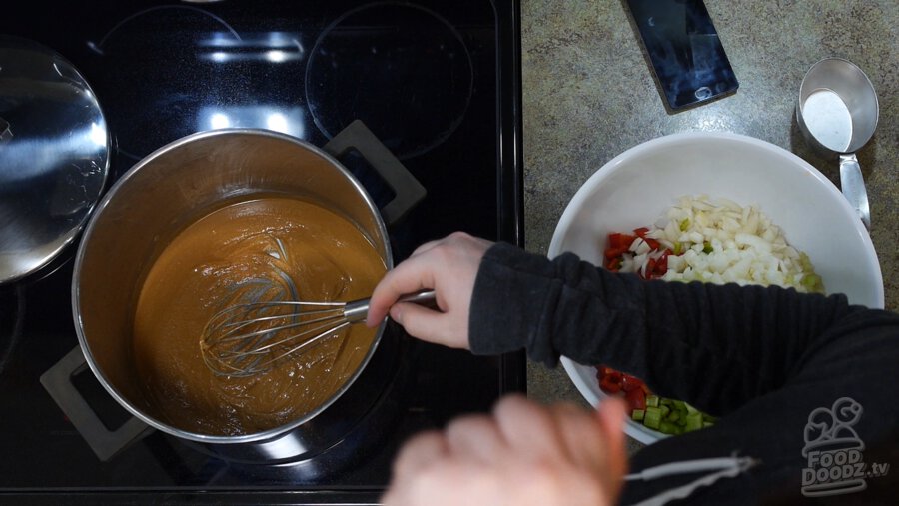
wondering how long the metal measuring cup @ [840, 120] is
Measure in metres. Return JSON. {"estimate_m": 0.15}
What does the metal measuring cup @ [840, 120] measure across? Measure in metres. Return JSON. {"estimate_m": 0.07}
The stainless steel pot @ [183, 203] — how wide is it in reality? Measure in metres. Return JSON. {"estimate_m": 0.27}
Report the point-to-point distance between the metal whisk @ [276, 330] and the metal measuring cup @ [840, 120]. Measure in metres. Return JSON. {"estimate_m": 0.51}
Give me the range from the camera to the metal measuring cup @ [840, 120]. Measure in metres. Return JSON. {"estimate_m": 0.69}
